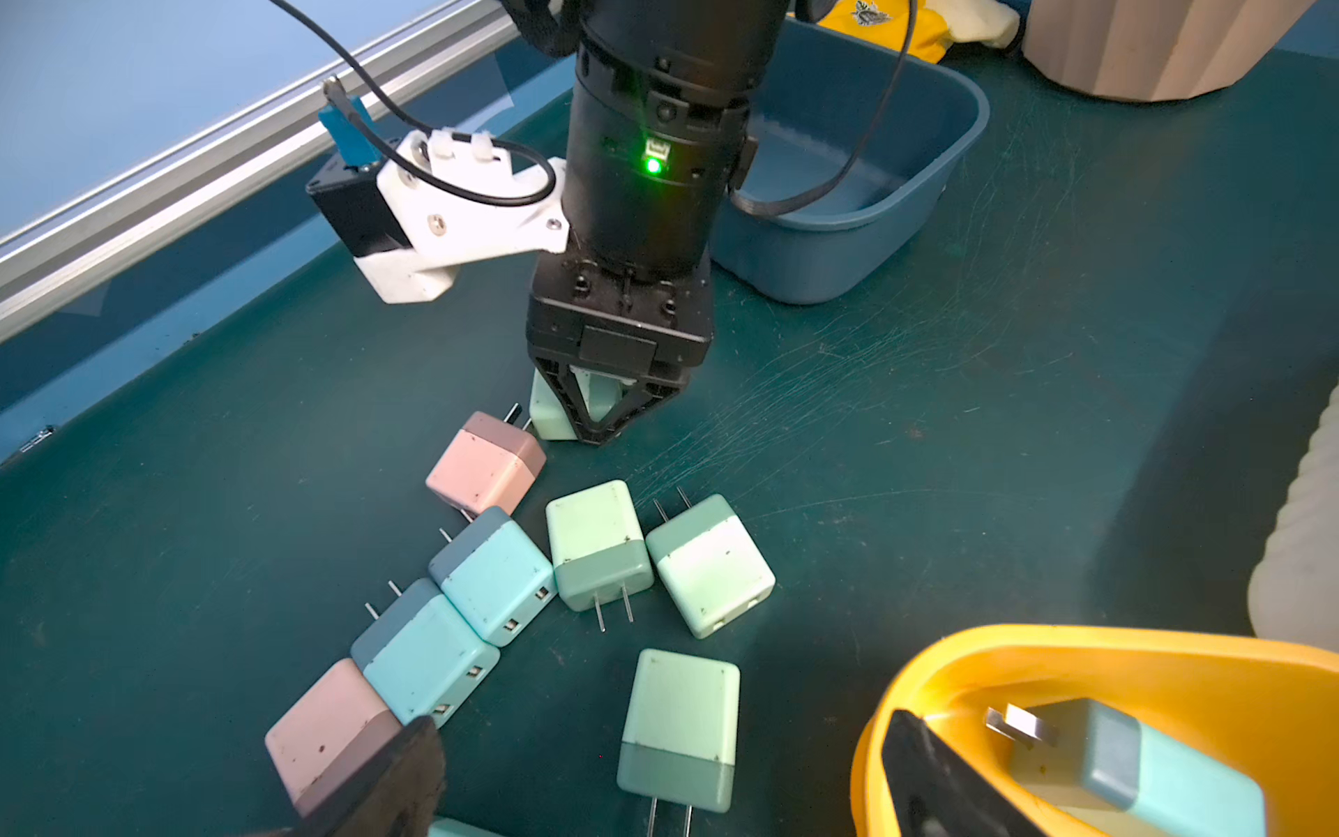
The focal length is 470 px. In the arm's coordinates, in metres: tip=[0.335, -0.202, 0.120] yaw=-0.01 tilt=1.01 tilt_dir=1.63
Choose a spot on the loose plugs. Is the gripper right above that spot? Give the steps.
Loose plugs: pixel (598, 542)
Going straight down, the gripper lands at: (687, 726)
Offset right in the image ≈ -0.037 m
Offset up in the image ≈ 0.064 m
Image right, in the arm's axes = (cos(yaw), sin(yaw)) = (cos(-0.01), sin(-0.01)) = (1.000, -0.010)
Image up, in the arm's axes = (-sin(yaw), cos(yaw)) = (0.010, 1.000)
Move = offset right × image right + offset up × image up = -0.037 × (1.000, -0.010) + 0.064 × (0.010, 1.000) = (-0.036, 0.064) m
Target = tip + move = (0.335, -0.202) + (-0.036, 0.064) = (0.299, -0.138) m
Distance to move = √((-0.036)² + 0.064²) = 0.073 m
Lined up (within 0.02 m)? 0.073 ≥ 0.02, so no
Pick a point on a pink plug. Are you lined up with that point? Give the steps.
Pink plug: pixel (486, 465)
Going straight down, the gripper lands at: (687, 726)
Offset right in the image ≈ -0.092 m
Offset up in the image ≈ 0.100 m
Image right, in the arm's axes = (cos(yaw), sin(yaw)) = (cos(-0.01), sin(-0.01)) = (1.000, -0.010)
Image up, in the arm's axes = (-sin(yaw), cos(yaw)) = (0.010, 1.000)
Move = offset right × image right + offset up × image up = -0.092 × (1.000, -0.010) + 0.100 × (0.010, 1.000) = (-0.091, 0.101) m
Target = tip + move = (0.335, -0.202) + (-0.091, 0.101) = (0.244, -0.101) m
Distance to move = √((-0.091)² + 0.101²) = 0.136 m
Lined up (within 0.02 m)? 0.136 ≥ 0.02, so no
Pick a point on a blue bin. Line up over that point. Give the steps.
Blue bin: pixel (817, 252)
Going straight down, the gripper lands at: (687, 726)
Offset right in the image ≈ 0.075 m
Offset up in the image ≈ 0.199 m
Image right, in the arm's axes = (cos(yaw), sin(yaw)) = (cos(-0.01), sin(-0.01)) = (1.000, -0.010)
Image up, in the arm's axes = (-sin(yaw), cos(yaw)) = (0.010, 1.000)
Move = offset right × image right + offset up × image up = 0.075 × (1.000, -0.010) + 0.199 × (0.010, 1.000) = (0.077, 0.198) m
Target = tip + move = (0.335, -0.202) + (0.077, 0.198) = (0.412, -0.004) m
Distance to move = √(0.077² + 0.198²) = 0.212 m
Lined up to begin with (within 0.02 m)? 0.212 ≥ 0.02, so no
